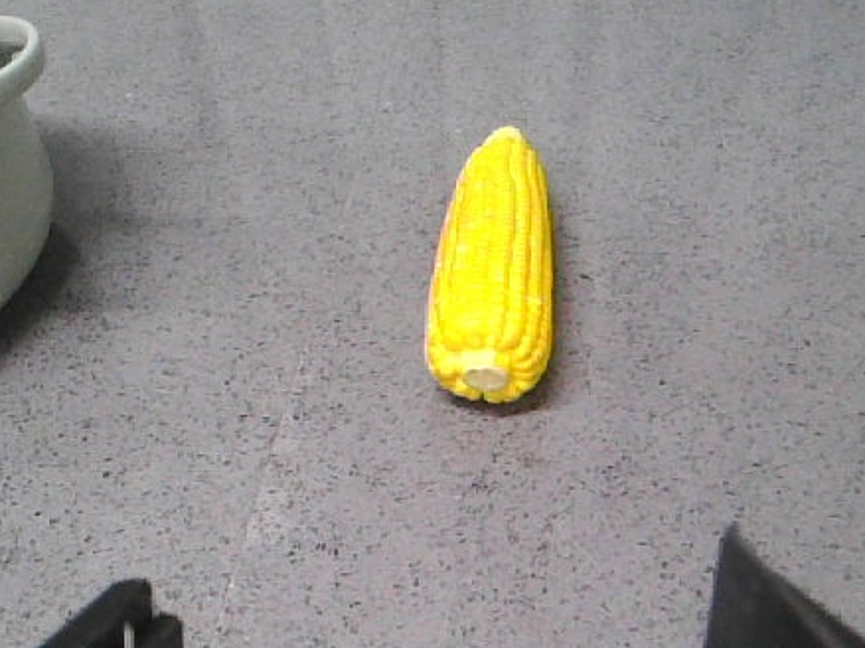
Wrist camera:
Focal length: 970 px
the corn distance (gripper tips) = 26.3 cm
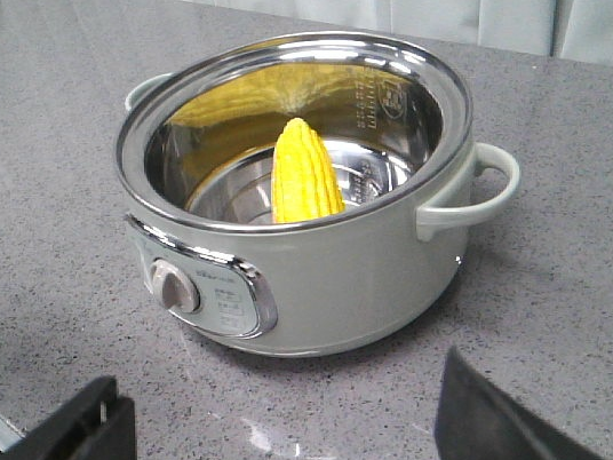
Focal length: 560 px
the corn at x=305, y=192 distance (gripper tips) = 27.8 cm
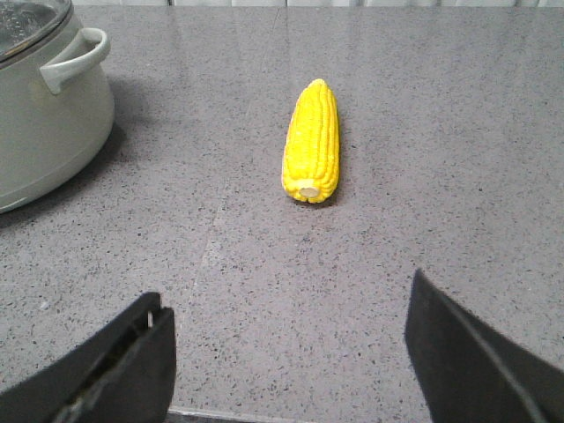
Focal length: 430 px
the corn distance (gripper tips) = 26.8 cm
